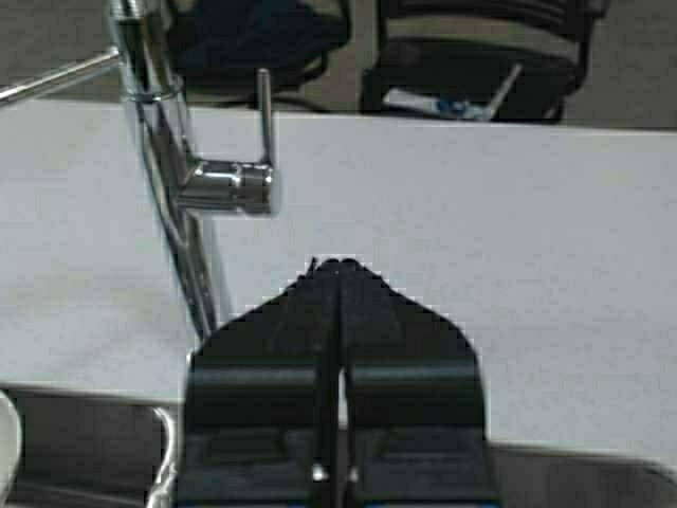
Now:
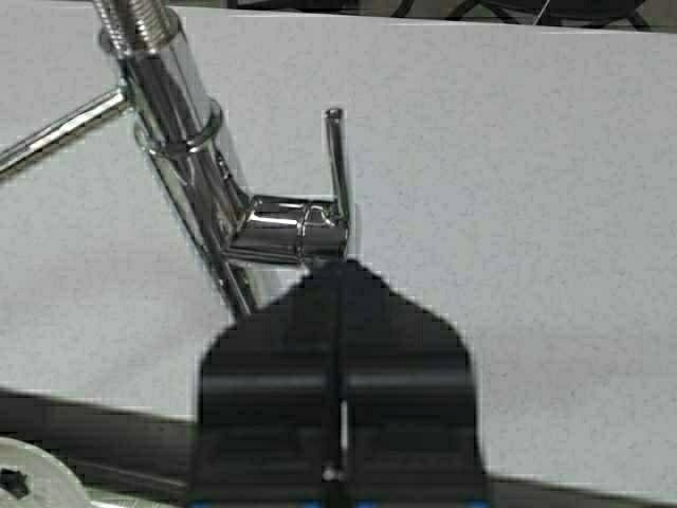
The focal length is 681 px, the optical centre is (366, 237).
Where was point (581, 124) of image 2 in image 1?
[472, 181]
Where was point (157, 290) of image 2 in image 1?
[111, 301]
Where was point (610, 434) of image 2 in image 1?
[494, 395]
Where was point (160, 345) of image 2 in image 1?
[111, 341]
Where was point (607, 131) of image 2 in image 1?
[493, 186]
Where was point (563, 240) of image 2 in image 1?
[457, 260]
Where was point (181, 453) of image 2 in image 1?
[123, 448]
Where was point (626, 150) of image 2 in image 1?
[508, 198]
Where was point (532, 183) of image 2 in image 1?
[432, 221]
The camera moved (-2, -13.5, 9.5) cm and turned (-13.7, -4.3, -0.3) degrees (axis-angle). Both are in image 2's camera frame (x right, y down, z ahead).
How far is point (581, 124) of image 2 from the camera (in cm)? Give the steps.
Same point in image 1: (472, 181)
Lens distortion: small
With the camera's turn undone = (472, 181) rotated by (13.7, 4.3, 0.3) degrees = (533, 9)
Parallax in y = 9 - 124 = -115 px
Pixels from centre = 9 - 237 = -228 px
Depth = (focal length * move down - pixels from centre * move ahead) / parallax = (681 * (-13.5) - (-228) * 9.5) / (-115) = (-9193.5 - (-2166)) / (-115) = -7027.5 / (-115) = 61.1 cm
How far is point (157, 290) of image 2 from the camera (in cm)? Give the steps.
Same point in image 1: (111, 301)
Lens distortion: small
With the camera's turn undone = (111, 301) rotated by (13.7, 4.3, 0.3) degrees = (167, 136)
Parallax in y = 136 - 290 = -154 px
Pixels from centre = 136 - 237 = -101 px
Depth = (focal length * move down - pixels from centre * move ahead) / parallax = (681 * (-13.5) - (-101) * 9.5) / (-154) = (-9193.5 - (-959.5)) / (-154) = -8234 / (-154) = 53.5 cm
